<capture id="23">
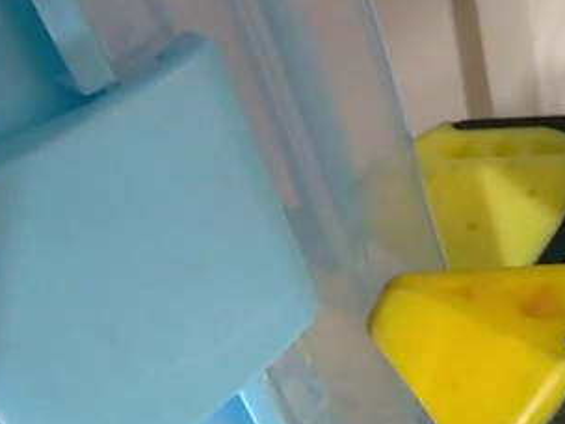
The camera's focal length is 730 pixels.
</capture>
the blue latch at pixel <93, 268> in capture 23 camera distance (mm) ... 96
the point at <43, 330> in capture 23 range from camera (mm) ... 94
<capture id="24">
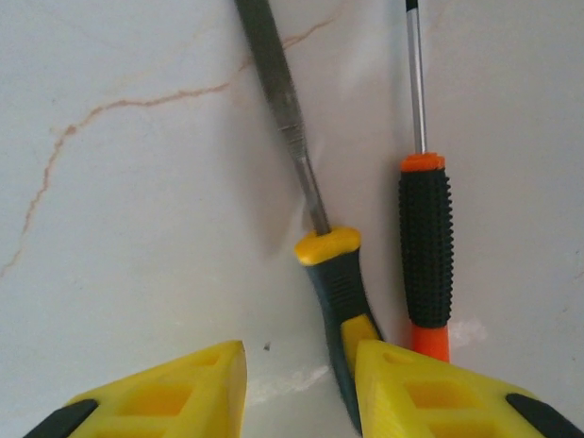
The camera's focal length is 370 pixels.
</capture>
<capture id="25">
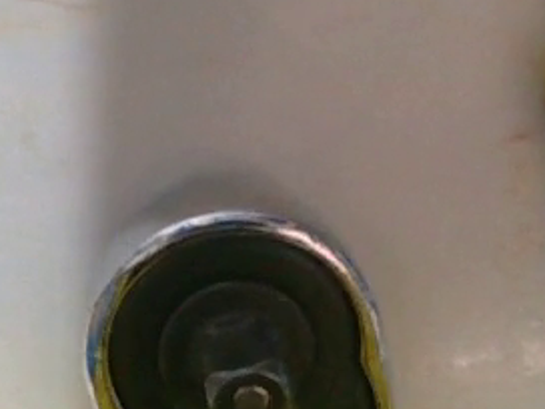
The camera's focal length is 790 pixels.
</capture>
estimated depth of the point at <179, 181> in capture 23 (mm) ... 100
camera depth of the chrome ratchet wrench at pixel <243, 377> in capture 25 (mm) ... 76
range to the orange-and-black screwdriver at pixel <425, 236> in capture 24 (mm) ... 96
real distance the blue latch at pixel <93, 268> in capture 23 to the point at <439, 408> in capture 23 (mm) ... 75
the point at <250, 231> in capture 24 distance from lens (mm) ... 98
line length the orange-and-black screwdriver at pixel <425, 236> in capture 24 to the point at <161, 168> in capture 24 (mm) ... 69
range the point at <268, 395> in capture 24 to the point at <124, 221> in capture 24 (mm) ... 63
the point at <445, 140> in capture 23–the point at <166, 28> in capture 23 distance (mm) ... 105
